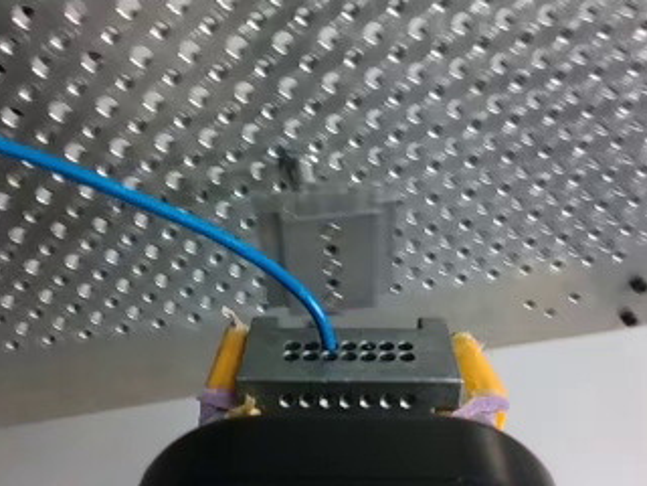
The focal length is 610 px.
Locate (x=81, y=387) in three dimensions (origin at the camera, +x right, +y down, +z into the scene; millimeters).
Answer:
(-147, 88, 375)

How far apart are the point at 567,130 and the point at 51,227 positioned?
0.877 ft

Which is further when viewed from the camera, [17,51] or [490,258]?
[490,258]

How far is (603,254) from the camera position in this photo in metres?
0.369

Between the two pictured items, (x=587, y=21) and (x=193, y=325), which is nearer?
(x=587, y=21)

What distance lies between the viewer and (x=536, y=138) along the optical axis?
0.314m

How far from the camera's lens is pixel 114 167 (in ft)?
0.955

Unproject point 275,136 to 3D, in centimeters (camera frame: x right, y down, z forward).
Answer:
(-2.3, -5.1, 29.3)

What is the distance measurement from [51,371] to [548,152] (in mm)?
309

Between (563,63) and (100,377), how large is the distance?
1.021 feet

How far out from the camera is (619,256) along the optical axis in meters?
0.375

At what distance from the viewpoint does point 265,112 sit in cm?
28.8

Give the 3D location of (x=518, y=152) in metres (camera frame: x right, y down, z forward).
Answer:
(0.102, -0.047, 0.317)

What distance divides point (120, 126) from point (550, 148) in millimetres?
215

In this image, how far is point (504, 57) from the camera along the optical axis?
0.286m

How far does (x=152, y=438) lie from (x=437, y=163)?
0.265m

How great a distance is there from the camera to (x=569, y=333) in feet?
1.338

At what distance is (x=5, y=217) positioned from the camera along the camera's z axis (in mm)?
299

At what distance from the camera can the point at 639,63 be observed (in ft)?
0.978

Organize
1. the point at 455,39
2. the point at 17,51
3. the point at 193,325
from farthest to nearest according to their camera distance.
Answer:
the point at 193,325
the point at 455,39
the point at 17,51

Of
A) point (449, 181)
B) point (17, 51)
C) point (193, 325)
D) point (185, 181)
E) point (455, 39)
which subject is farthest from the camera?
point (193, 325)

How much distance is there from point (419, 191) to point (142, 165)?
0.141 meters
